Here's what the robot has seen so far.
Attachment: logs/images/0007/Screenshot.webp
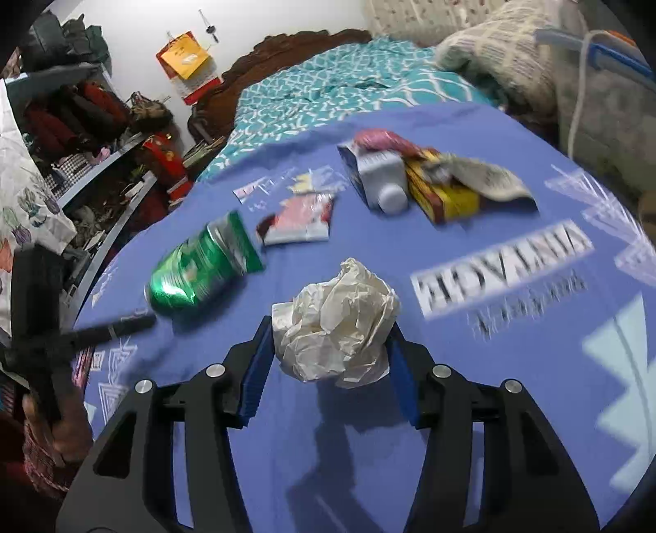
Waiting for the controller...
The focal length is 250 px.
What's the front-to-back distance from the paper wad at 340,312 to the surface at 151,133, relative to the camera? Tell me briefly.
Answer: by 141.3 cm
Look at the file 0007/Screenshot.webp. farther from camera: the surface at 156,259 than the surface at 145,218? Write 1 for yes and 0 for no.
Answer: 0
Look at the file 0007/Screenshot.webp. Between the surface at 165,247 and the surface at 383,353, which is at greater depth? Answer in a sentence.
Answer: I'd go with the surface at 165,247.
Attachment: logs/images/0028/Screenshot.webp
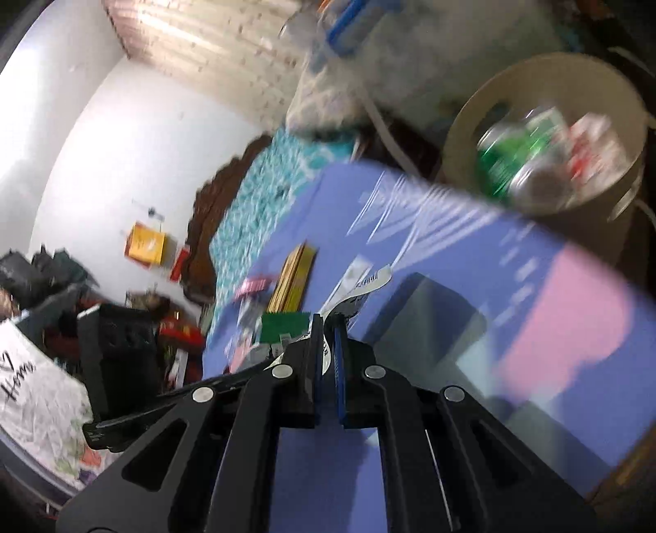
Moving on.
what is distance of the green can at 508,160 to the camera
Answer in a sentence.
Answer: I'd estimate 18.8 cm.
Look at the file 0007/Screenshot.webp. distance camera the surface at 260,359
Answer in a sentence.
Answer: The depth is 8.9 cm.
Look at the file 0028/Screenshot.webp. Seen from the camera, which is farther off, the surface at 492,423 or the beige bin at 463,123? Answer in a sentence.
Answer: The beige bin at 463,123 is further.
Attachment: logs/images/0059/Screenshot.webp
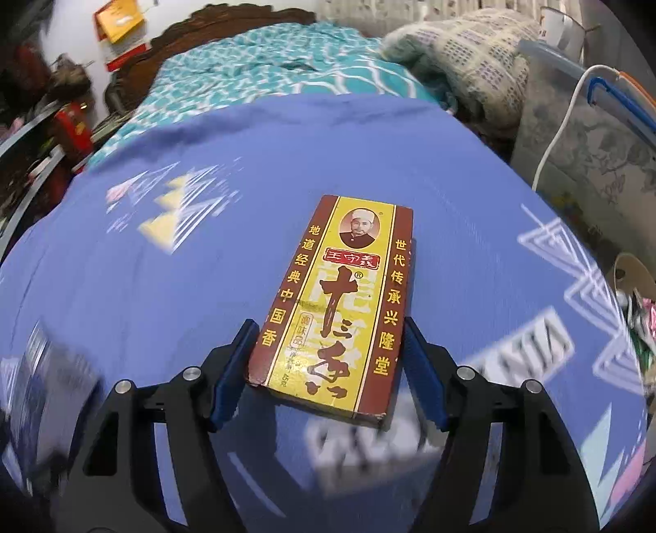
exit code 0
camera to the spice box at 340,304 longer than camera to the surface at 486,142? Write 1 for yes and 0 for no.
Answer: 0
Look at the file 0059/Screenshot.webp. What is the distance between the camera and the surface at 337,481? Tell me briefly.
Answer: Somewhere near 8.0 cm.
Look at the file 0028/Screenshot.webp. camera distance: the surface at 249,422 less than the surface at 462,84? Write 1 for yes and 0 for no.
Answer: 1
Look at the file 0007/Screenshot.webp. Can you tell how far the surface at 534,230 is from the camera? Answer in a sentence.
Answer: I'd say 16.1 cm.
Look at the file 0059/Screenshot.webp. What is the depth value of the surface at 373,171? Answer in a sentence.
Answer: The camera is 22.1 cm from the surface at 373,171.
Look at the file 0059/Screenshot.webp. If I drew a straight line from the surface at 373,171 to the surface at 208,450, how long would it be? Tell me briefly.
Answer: Just about 23.2 cm.
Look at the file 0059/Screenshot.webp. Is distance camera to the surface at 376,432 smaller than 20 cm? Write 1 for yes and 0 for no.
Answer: 1
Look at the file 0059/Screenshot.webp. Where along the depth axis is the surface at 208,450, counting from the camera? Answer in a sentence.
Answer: The surface at 208,450 sits about 4.5 cm away.
